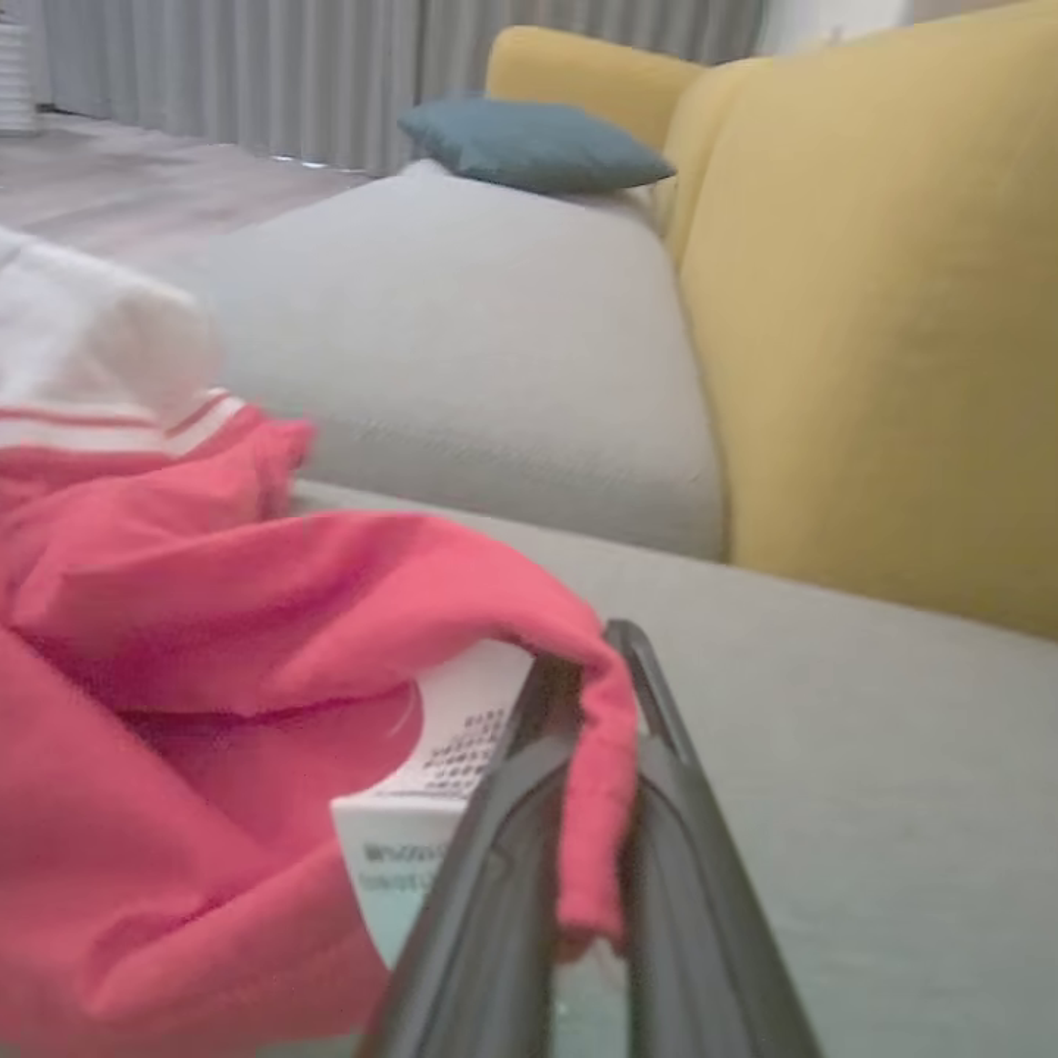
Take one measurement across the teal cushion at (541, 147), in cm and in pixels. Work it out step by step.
True size ≈ 54.0 cm
Opposite edges: (410, 137), (663, 158)
Apparent size = √((663 - 410)² + (158 - 137)²) = 254 px
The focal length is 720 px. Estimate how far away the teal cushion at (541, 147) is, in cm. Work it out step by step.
Distance from the camera = focal length × true size / apparent size = 720 × 54.0 / 254 = 153.1 cm
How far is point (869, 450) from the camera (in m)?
0.455
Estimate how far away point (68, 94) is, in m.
3.155
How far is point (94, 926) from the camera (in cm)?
11.8
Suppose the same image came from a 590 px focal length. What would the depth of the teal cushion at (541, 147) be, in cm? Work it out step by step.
Distance from the camera = focal length × true size / apparent size = 590 × 54.0 / 254 = 125.4 cm
